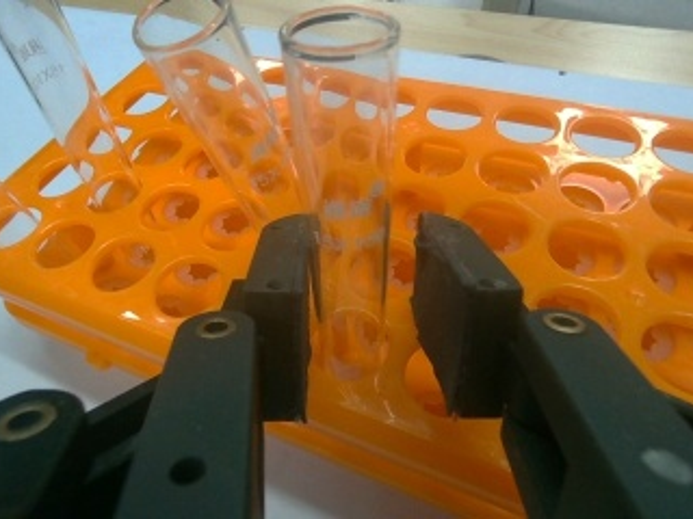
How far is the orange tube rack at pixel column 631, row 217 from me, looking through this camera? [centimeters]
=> 12.4 centimeters
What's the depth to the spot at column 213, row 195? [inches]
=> 5.5 inches
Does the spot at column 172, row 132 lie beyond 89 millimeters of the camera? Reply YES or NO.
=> YES
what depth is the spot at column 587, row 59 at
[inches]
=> 11.5 inches
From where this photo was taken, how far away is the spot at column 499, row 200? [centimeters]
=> 13.2 centimeters
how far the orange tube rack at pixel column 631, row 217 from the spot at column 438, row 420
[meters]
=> 0.075 meters
